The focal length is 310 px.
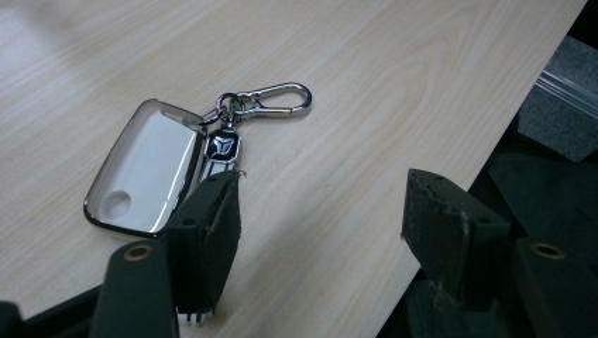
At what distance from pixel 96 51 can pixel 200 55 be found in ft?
0.198

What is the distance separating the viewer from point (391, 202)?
15.4 centimetres

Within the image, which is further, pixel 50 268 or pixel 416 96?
pixel 416 96

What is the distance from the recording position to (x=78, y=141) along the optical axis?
0.505 ft

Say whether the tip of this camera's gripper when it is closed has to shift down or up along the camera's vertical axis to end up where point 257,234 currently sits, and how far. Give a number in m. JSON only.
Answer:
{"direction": "down", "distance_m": 0.023}

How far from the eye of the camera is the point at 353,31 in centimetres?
20.2

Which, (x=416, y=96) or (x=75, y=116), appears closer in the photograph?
(x=75, y=116)

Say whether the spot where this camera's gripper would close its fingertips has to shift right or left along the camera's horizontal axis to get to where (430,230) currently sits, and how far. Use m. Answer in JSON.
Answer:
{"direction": "right", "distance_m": 0.027}

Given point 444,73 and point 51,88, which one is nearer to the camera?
point 51,88

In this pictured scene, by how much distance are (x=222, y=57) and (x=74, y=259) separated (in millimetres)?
130

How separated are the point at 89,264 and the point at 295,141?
109 millimetres

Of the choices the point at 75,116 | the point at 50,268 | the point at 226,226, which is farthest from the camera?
the point at 75,116

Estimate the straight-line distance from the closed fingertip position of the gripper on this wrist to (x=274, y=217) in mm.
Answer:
41

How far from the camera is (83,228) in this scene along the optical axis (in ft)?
0.447

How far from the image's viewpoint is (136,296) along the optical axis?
5.4 cm

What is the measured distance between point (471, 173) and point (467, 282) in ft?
0.366

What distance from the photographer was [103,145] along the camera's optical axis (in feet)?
0.506

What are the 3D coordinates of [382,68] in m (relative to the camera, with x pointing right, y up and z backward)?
(0.052, 0.063, -0.191)

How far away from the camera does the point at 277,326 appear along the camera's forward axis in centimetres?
12.7

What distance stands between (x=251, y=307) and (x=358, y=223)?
2.43 inches

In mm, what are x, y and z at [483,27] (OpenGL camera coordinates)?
(130, 100, -214)

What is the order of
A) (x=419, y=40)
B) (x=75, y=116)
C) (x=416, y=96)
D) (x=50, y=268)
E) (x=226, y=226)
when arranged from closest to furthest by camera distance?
(x=226, y=226)
(x=50, y=268)
(x=75, y=116)
(x=416, y=96)
(x=419, y=40)

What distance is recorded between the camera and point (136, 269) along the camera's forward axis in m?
0.061

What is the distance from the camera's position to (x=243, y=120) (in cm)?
16.6

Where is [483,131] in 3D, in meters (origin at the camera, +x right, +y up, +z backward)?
(0.107, 0.022, -0.177)

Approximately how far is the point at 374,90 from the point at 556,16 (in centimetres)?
16.7

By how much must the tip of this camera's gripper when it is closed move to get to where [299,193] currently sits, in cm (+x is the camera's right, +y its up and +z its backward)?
(-0.9, -0.5, -3.8)
